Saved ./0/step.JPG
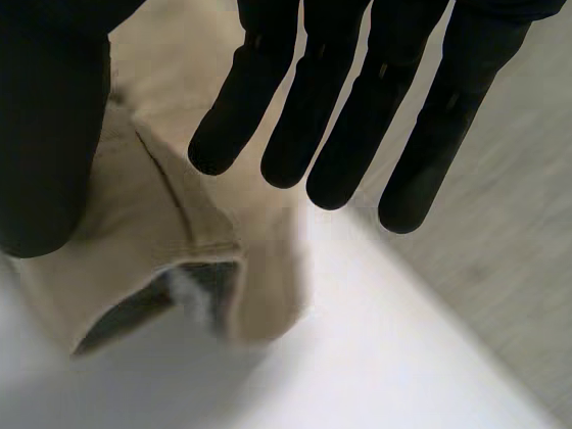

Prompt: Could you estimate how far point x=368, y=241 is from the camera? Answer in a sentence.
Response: The camera is separated from point x=368, y=241 by 59.3cm.

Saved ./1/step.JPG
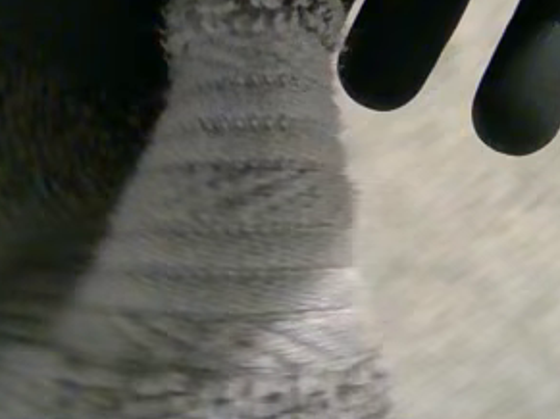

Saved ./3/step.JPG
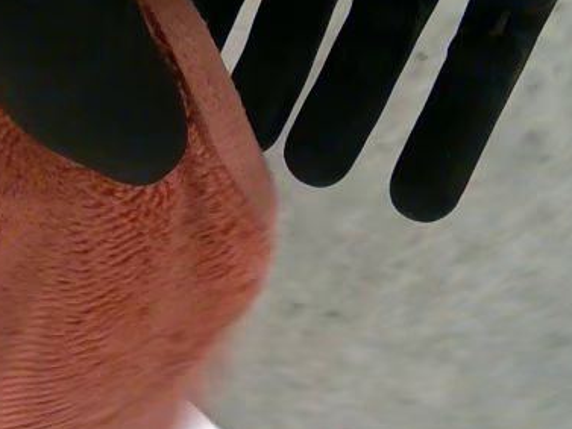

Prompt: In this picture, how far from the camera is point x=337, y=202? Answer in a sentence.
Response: Measured from the camera, point x=337, y=202 is 60.1cm away.

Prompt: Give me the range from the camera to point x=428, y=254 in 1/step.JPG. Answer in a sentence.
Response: Measured from the camera, point x=428, y=254 in 1/step.JPG is 60.3cm away.

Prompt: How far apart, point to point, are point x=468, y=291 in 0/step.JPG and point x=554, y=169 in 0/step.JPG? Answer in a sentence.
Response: Between point x=468, y=291 in 0/step.JPG and point x=554, y=169 in 0/step.JPG, the distance is 19.8cm.

